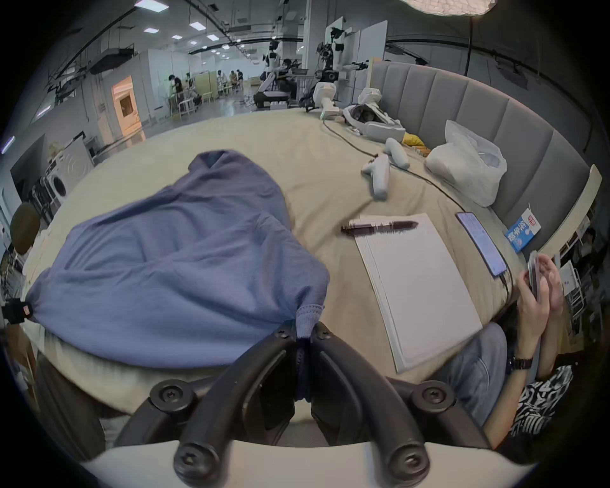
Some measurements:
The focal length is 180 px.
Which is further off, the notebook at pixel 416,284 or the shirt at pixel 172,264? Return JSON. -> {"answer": "notebook"}
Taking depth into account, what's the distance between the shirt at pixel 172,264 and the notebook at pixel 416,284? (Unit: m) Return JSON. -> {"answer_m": 0.289}
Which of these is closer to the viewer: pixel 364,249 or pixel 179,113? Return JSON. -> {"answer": "pixel 364,249"}
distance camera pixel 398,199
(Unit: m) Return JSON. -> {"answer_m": 0.313}
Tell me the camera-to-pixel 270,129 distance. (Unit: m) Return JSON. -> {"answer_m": 0.543}
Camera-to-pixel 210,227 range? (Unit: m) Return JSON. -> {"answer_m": 0.215}
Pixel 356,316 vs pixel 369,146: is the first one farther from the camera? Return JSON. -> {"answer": false}
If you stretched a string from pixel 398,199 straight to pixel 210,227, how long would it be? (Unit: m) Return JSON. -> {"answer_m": 0.326}
